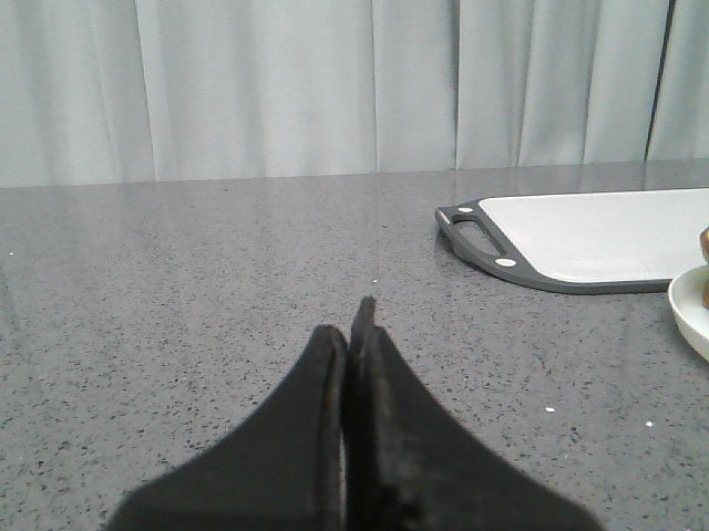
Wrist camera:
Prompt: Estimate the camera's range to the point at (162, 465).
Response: 24.3 cm

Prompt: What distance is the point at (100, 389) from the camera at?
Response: 30.0 cm

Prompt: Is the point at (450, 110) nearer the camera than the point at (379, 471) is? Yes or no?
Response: no

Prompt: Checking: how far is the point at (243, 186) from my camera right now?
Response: 74.4 cm

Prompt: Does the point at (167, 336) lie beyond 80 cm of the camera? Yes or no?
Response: no

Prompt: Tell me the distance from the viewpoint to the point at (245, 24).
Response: 70.7 cm

